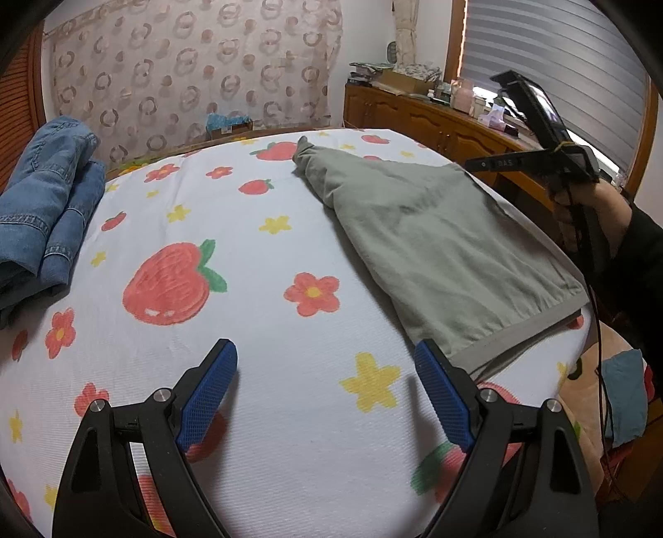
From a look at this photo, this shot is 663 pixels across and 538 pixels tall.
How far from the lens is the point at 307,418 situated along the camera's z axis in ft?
0.34

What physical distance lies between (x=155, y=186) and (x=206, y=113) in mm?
1704

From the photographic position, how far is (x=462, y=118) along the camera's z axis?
1033 millimetres

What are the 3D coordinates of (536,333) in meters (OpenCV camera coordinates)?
(0.149, 0.039, 0.132)

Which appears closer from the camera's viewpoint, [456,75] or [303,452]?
[303,452]

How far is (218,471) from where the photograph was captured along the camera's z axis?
0.269 feet

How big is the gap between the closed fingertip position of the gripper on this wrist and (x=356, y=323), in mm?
24

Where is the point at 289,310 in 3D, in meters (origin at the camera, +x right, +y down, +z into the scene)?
(-0.020, 0.019, 0.146)

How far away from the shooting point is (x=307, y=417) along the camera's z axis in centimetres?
10.5

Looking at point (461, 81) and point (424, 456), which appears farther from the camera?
point (461, 81)

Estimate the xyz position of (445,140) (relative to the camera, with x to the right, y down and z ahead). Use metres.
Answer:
(0.683, -0.781, 1.191)

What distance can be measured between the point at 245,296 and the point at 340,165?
0.15 meters

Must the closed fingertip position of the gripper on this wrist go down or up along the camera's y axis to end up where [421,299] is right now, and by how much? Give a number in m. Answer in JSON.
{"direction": "up", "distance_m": 0.022}

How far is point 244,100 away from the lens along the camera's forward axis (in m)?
1.47

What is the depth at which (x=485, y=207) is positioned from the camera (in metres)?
0.24

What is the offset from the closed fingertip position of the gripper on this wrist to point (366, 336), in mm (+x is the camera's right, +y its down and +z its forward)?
(23, -3, 7)

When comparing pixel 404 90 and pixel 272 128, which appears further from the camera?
pixel 272 128

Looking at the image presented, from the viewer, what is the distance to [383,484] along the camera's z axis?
8.3 cm

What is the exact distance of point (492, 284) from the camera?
0.16 metres

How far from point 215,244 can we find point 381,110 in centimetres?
182.8

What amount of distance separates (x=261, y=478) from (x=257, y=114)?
2043 mm

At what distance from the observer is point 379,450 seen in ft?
0.31

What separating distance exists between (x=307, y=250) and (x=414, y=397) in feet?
0.39

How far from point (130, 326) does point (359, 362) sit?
14.1 cm

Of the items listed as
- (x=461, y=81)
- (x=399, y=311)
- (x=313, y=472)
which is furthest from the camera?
(x=461, y=81)

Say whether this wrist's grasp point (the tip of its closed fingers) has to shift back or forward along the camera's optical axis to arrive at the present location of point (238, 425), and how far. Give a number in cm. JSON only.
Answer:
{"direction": "back", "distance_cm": 3.1}

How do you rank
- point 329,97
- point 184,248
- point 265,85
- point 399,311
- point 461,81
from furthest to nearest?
point 329,97 > point 265,85 > point 461,81 > point 184,248 > point 399,311
